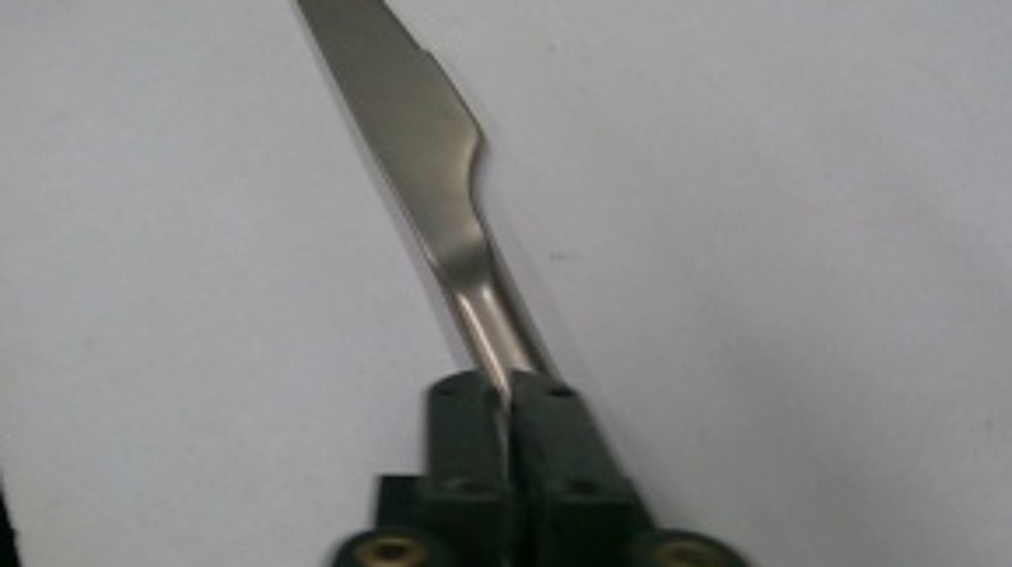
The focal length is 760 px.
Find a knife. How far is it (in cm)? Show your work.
Pixel: (411, 117)
Opposite edges: (387, 180), (481, 133)
Span in the image = √((481 - 387)² + (180 - 133)²) = 105 px
True span ≈ 2.0 cm
Distance = focal length · true span / span in the image = 760 · 2.0 / 105 = 14.5 cm
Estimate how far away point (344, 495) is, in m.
0.125
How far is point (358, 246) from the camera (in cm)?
14.3
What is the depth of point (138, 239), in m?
0.151
